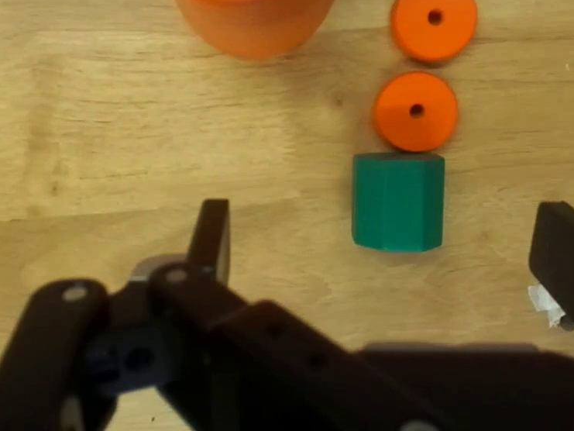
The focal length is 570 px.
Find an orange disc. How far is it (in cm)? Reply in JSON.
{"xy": [414, 115], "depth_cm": 25.7}
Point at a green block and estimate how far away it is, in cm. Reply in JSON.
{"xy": [397, 187], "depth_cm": 22.9}
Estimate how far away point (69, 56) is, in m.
0.268
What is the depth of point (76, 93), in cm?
26.9
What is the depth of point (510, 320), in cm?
26.9
